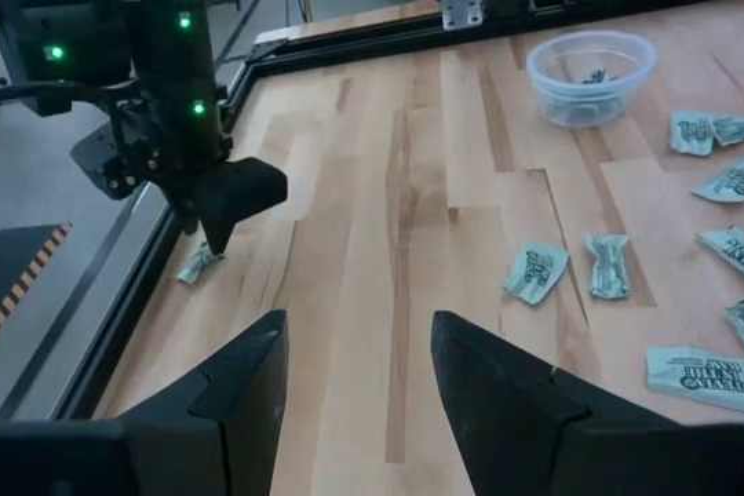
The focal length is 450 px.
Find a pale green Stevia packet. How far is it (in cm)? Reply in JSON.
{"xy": [542, 259], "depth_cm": 33.4}
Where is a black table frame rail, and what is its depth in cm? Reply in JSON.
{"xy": [409, 35], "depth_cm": 61.3}
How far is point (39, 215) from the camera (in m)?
2.380
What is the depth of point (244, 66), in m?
0.672
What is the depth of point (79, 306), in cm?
184.5
